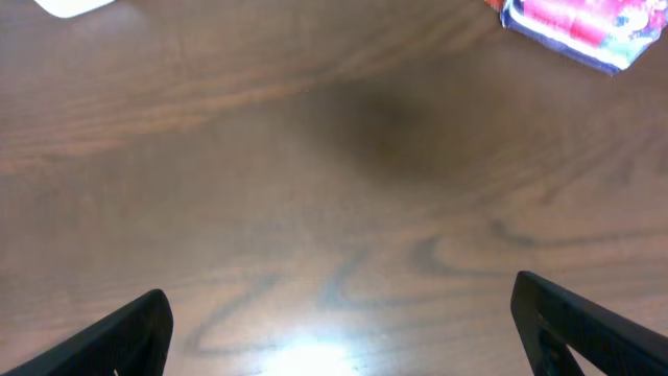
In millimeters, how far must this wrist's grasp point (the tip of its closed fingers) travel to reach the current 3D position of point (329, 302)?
235

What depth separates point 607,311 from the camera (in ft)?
0.221

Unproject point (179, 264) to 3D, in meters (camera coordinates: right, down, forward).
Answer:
(-0.153, 0.079, 0.339)

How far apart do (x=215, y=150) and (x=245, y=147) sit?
3.3cm

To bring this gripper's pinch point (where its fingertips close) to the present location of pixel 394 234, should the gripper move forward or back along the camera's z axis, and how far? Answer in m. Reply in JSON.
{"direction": "forward", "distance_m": 0.230}

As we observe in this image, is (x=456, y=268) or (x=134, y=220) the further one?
(x=134, y=220)

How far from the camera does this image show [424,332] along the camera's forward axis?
304 mm

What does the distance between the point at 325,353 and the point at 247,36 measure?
0.345 meters

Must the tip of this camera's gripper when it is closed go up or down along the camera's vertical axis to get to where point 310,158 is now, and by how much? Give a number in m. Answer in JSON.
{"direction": "up", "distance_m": 0.064}

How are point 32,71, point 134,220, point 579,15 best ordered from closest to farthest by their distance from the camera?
point 579,15 < point 134,220 < point 32,71

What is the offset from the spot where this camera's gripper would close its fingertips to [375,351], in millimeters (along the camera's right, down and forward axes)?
(40, 114, 210)

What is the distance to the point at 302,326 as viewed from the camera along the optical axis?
316 millimetres

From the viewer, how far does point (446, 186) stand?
32.9 centimetres

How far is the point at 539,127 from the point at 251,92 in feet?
0.979

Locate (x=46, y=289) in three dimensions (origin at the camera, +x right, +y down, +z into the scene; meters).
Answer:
(-0.295, 0.107, 0.348)

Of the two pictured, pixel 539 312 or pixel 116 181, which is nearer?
pixel 539 312

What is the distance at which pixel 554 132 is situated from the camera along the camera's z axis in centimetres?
32.9

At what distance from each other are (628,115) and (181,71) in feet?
1.533

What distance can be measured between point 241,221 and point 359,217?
0.119 m

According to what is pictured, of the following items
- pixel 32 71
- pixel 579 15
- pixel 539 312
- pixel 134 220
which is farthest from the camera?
pixel 32 71

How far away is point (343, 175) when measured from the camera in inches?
13.42

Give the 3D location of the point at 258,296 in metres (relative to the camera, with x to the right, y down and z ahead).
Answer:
(-0.070, 0.105, 0.325)

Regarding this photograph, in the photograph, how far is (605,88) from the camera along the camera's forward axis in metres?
0.332

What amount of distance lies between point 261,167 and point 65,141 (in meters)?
0.233

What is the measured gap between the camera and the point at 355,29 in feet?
1.223

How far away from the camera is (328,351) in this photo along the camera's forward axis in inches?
12.17
